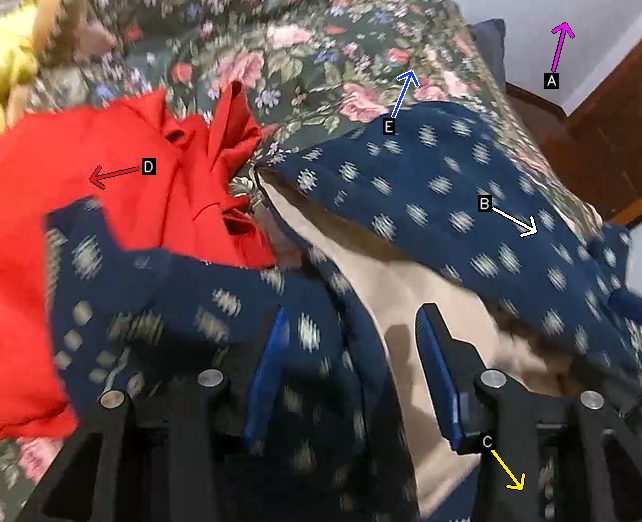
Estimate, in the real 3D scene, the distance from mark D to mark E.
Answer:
36.8 cm
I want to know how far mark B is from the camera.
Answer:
16.1 cm
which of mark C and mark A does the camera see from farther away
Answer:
mark A
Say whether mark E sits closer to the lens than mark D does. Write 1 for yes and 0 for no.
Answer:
0
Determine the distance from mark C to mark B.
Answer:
15.6 cm
